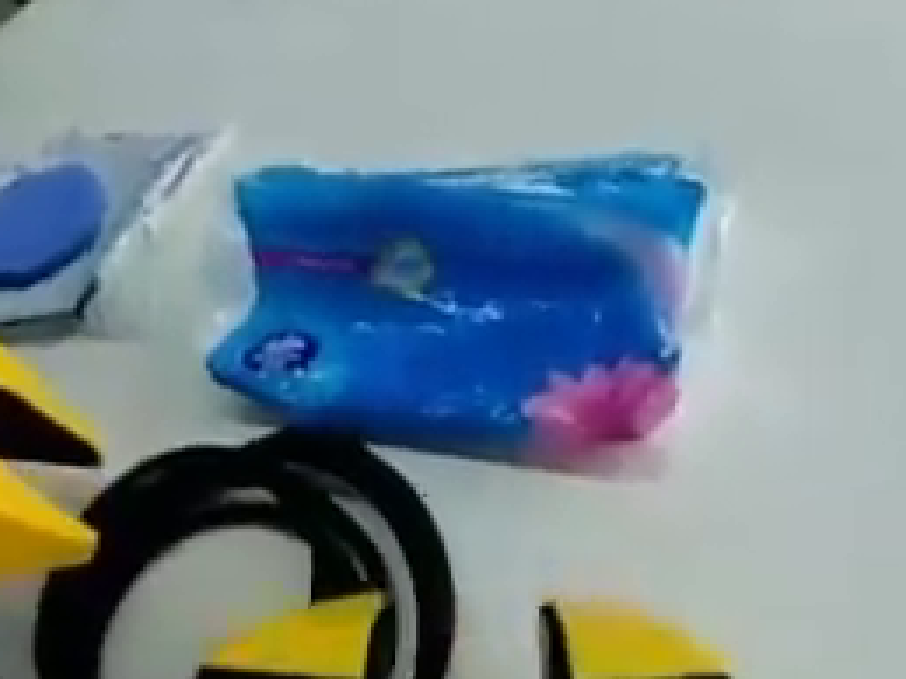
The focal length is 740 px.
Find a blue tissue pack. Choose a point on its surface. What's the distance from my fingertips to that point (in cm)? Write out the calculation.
Where the fingertips would meet: at (513, 583), depth ≈ 12.8 cm
Blue tissue pack: at (498, 309), depth ≈ 19.6 cm
Ahead = object depth - fingertip depth = 19.6 - 12.8 = 6.8 cm
Right of the fingertips ≈ 0.1 cm
Down from the fingertips ≈ -4.9 cm
Straight-line distance = √(ahead² + right² + down²) = √(6.8² + 0.1² + (-4.9)²) = 8.4 cm
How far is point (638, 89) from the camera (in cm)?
28.1
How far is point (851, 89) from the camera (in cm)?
25.2
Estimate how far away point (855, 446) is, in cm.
15.2
